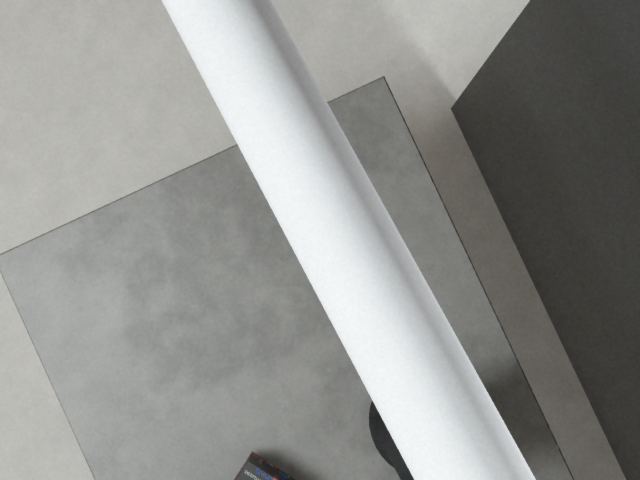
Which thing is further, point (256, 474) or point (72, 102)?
point (72, 102)

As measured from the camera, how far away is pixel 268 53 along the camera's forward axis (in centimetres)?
85.8

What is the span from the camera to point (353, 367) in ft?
4.457

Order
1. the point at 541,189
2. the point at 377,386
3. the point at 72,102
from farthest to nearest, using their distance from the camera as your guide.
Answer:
the point at 72,102, the point at 541,189, the point at 377,386

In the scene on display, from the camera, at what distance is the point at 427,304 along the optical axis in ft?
2.687

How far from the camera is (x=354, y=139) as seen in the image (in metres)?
1.369

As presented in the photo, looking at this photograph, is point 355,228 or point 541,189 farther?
point 541,189

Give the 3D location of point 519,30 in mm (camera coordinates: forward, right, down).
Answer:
(1495, 263, -276)

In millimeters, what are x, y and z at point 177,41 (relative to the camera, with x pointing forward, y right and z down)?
(2254, -283, -395)

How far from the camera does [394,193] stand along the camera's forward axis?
1366 mm

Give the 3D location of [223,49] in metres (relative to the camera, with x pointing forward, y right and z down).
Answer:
(0.862, -0.073, -0.145)

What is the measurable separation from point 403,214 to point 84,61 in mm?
1103

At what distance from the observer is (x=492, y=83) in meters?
1.789

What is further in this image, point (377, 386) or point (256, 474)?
point (256, 474)

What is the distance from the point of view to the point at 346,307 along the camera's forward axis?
2.681 ft

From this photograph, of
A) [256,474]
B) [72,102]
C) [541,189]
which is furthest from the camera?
[72,102]

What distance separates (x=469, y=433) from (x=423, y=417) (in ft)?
0.110

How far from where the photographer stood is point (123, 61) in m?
2.252

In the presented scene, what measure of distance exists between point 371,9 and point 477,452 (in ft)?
5.228

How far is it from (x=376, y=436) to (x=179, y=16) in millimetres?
618

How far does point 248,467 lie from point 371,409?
0.158m

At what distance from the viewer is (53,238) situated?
1.365m

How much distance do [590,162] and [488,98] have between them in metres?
0.443
